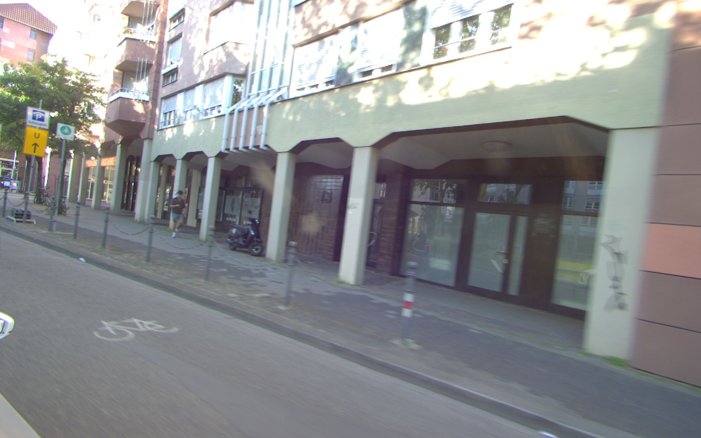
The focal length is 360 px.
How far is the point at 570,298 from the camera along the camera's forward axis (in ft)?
25.5

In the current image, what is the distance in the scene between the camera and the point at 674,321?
4476 mm

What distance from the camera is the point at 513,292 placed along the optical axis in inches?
337

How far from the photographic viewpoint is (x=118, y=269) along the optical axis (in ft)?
23.7

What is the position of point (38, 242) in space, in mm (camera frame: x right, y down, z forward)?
(-8117, 355, 9330)

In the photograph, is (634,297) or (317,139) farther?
(317,139)

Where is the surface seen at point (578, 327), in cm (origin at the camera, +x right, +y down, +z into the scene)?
(432, 180, 687)

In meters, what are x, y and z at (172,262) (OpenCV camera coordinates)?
(-4.22, 0.76, 8.47)

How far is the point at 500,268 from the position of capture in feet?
28.3

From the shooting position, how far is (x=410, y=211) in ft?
35.2

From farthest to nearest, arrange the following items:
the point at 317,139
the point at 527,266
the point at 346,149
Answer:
the point at 346,149 → the point at 317,139 → the point at 527,266

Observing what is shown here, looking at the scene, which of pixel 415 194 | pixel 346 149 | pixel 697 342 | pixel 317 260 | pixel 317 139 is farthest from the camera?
pixel 317 260

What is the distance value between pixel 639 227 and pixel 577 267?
3.10m

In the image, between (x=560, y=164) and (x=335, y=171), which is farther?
(x=335, y=171)

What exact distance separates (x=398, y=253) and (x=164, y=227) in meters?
12.9

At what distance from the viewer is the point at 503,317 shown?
6.92m

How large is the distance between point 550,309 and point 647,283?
11.3ft

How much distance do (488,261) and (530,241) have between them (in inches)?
43.8

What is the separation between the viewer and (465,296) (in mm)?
8695

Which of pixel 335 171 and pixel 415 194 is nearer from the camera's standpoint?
pixel 415 194

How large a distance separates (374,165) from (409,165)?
6.67 feet

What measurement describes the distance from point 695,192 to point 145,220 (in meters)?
20.2

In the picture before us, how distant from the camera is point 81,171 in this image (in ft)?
94.4
